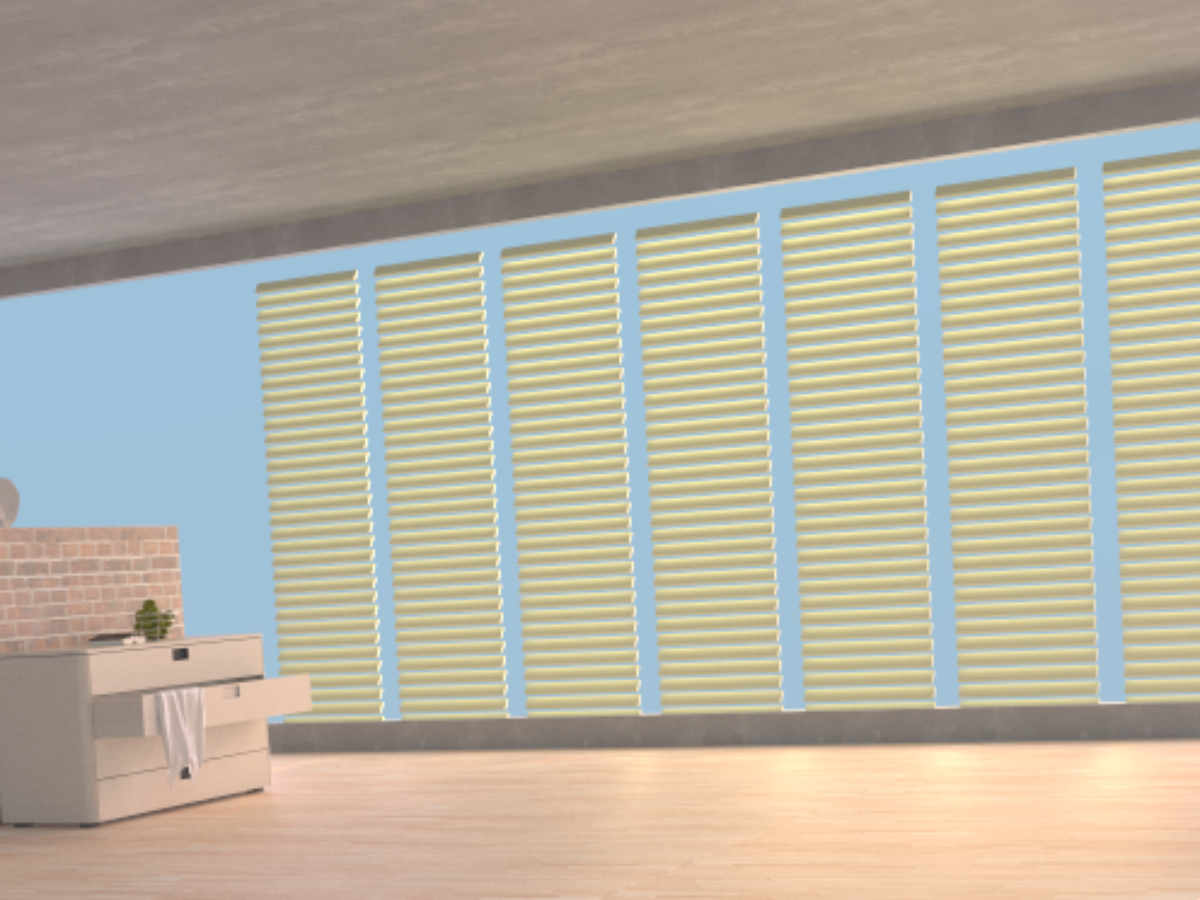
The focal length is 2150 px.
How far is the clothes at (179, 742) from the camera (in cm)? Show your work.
Opposite edges: (177, 688), (192, 776)
Physical span ≈ 30.9 cm
Span in the image = √((192 - 177)² + (776 - 688)²) = 89 px
Distance = focal length × physical span / span in the image = 2150 × 30.9 / 89 = 746.5 cm
